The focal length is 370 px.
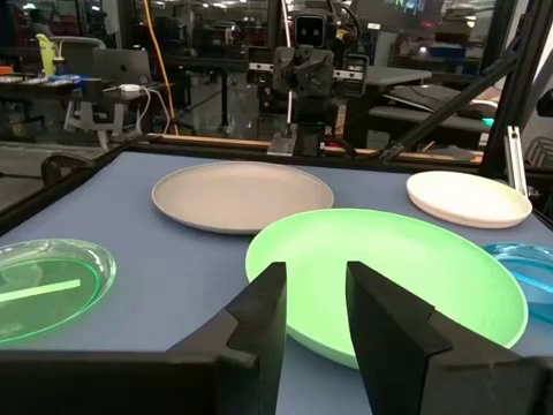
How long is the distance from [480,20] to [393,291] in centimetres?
397.7

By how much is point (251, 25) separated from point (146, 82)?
1140mm

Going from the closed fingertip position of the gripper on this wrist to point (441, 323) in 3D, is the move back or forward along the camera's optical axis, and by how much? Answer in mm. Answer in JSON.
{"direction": "back", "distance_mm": 41}

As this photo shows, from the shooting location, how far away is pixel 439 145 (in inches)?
39.44

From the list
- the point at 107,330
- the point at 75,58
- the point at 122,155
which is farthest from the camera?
the point at 75,58

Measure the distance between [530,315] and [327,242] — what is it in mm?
218

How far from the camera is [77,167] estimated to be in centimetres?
62.3

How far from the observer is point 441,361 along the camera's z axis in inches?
2.18

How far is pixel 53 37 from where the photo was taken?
7.956 ft

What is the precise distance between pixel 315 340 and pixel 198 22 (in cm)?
321.5

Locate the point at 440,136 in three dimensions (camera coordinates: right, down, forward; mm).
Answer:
(438, -188, 990)

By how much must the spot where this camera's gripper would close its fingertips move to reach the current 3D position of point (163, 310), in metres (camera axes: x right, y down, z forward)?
(-0.116, 0.075, 0.233)

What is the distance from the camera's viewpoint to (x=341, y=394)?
0.271 metres

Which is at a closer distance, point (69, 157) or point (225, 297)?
point (225, 297)

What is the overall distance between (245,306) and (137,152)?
2.443ft

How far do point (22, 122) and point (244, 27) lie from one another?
207.0 cm

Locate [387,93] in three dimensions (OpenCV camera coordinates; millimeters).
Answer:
(327, -334, 1097)

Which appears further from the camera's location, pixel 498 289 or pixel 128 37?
pixel 128 37

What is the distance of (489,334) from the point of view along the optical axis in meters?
0.300

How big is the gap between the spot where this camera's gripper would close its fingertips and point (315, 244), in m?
0.332

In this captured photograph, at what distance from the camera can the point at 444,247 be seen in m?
0.422

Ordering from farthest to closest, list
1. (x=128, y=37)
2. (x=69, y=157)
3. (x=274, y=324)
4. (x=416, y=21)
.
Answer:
1. (x=128, y=37)
2. (x=416, y=21)
3. (x=69, y=157)
4. (x=274, y=324)

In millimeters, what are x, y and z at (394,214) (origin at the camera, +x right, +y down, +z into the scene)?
(148, 10, 466)

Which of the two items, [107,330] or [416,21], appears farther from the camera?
[416,21]

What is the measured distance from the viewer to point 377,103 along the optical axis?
1.094 meters

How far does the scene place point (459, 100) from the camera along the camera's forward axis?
2.305 ft

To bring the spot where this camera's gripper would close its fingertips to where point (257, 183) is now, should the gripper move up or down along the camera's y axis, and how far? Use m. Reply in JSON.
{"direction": "up", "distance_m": 0.060}
